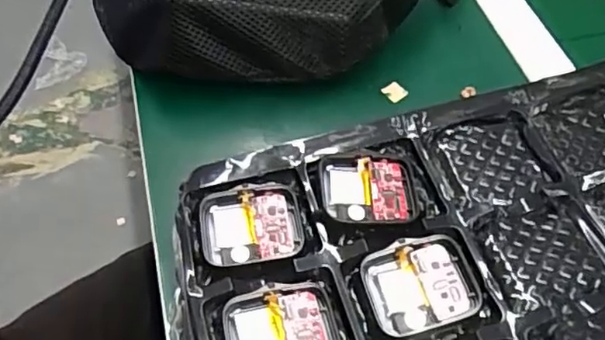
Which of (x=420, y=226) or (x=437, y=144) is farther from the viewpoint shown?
(x=437, y=144)

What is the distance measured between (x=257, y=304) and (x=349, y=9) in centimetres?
25.1

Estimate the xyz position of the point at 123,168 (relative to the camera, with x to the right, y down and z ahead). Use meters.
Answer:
(-0.384, -0.003, 1.269)

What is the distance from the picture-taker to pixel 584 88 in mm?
295

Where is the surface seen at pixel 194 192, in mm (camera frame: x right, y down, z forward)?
(-47, 10, 259)

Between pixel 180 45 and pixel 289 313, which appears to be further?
pixel 180 45

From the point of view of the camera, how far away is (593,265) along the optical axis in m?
0.244

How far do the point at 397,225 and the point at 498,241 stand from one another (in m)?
0.044

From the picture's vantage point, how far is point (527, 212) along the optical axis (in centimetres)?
26.1

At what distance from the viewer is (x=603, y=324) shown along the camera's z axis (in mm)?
229

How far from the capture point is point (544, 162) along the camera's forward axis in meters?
0.276

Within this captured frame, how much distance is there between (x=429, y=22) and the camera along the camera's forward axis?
1.620ft

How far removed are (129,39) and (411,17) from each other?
0.226 meters

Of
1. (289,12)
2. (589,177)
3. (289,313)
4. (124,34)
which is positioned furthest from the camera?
(124,34)

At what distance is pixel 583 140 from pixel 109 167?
1128mm

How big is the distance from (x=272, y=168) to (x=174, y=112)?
19.6 centimetres

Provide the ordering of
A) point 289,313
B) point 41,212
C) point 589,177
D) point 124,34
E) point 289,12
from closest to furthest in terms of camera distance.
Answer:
point 289,313 → point 589,177 → point 289,12 → point 124,34 → point 41,212

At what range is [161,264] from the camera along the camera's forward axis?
36.9 centimetres

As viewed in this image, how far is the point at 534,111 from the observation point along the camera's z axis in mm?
291

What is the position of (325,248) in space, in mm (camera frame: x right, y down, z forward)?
(10, 33, 245)

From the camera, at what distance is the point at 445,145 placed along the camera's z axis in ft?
0.919

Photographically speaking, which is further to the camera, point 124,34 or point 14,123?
point 14,123

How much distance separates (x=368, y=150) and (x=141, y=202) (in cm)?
102.7
